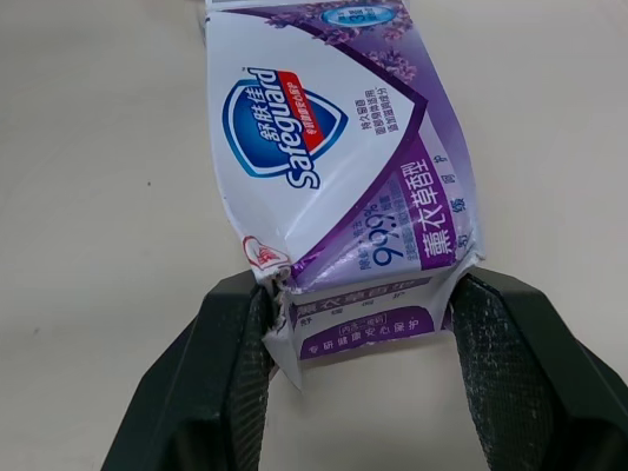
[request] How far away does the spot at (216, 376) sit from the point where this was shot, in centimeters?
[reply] 6.3
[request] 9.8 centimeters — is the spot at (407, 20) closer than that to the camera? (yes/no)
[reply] No.
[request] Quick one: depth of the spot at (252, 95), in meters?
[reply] 0.113
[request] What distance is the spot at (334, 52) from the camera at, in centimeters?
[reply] 12.1
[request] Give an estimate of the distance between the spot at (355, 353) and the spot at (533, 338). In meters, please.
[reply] 0.052
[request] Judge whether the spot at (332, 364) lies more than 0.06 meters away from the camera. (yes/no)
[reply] Yes.
